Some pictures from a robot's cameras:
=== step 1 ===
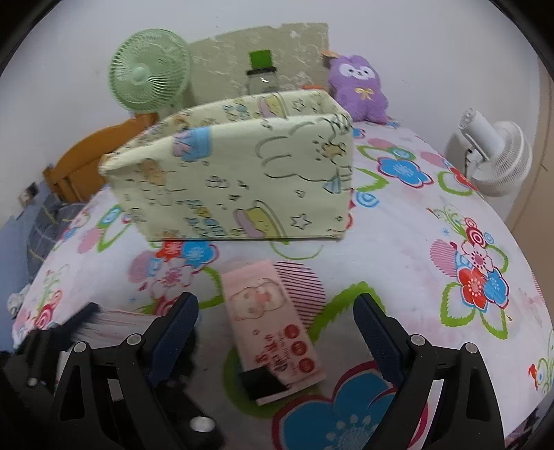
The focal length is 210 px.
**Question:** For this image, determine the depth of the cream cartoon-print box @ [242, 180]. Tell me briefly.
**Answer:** Roughly 132 mm from the viewpoint.

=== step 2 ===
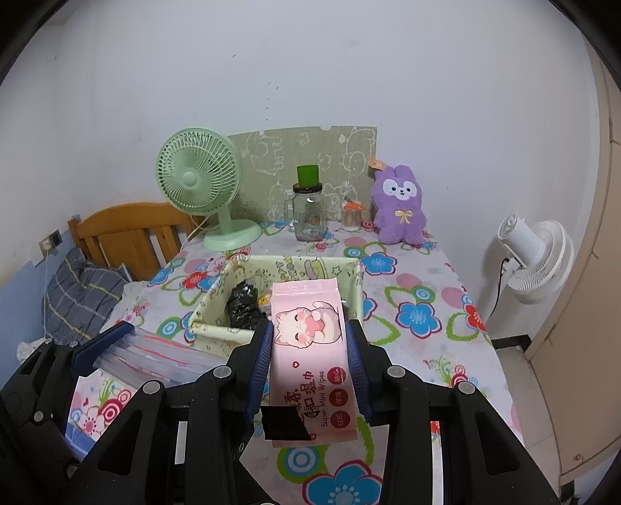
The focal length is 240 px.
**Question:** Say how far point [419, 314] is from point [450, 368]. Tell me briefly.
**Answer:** Best guess: 115 mm.

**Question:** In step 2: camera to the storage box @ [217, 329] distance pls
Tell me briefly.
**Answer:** The storage box @ [217, 329] sits about 239 mm away.

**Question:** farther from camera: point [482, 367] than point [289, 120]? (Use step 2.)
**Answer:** No.

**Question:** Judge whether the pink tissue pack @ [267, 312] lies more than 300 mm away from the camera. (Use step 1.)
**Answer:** No.

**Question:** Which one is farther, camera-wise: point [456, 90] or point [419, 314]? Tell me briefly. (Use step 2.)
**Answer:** Point [456, 90] sits farther back.

